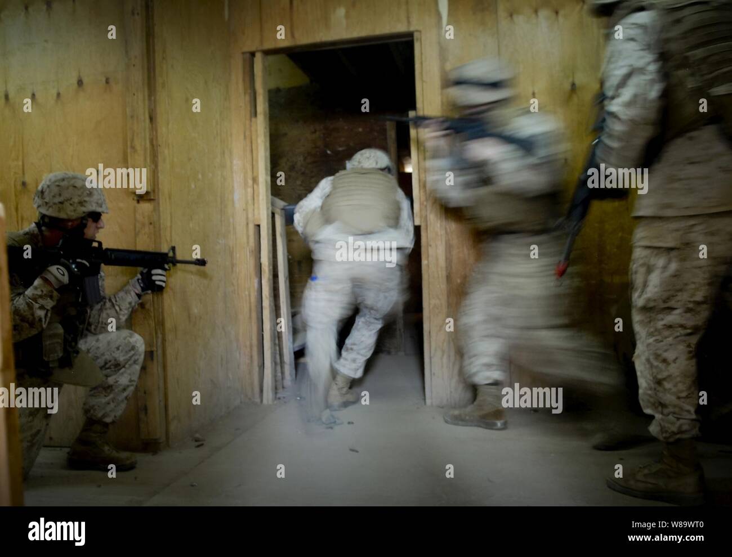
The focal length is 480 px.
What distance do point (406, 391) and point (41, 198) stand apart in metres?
2.56

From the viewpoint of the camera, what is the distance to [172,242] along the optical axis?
2.62m

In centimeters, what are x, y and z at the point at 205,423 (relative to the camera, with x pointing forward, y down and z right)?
(290, 88, -97)

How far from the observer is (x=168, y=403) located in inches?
102

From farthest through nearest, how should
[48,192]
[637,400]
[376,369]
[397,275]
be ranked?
1. [376,369]
2. [397,275]
3. [637,400]
4. [48,192]

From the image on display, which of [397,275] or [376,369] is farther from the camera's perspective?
[376,369]

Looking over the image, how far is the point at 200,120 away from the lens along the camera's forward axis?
295cm

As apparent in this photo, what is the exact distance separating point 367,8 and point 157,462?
2923 millimetres

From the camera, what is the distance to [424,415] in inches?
118

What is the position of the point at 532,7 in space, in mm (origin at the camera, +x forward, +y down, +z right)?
(2914, -1653, 1018)

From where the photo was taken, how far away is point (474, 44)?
2967 millimetres

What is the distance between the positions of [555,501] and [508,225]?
124cm

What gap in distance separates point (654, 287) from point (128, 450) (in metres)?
2.62

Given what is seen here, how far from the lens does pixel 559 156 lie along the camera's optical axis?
2.35m

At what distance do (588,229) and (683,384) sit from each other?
1.40m

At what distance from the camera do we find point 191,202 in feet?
9.23

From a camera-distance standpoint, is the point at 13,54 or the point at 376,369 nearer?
the point at 13,54

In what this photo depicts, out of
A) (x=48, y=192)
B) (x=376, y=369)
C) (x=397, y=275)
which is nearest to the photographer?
(x=48, y=192)

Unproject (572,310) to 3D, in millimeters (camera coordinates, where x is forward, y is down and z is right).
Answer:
(2828, 188, 1221)

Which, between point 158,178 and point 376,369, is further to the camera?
point 376,369

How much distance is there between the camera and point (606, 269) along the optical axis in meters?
2.93

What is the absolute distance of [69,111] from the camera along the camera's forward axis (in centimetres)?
264

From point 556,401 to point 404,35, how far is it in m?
2.52
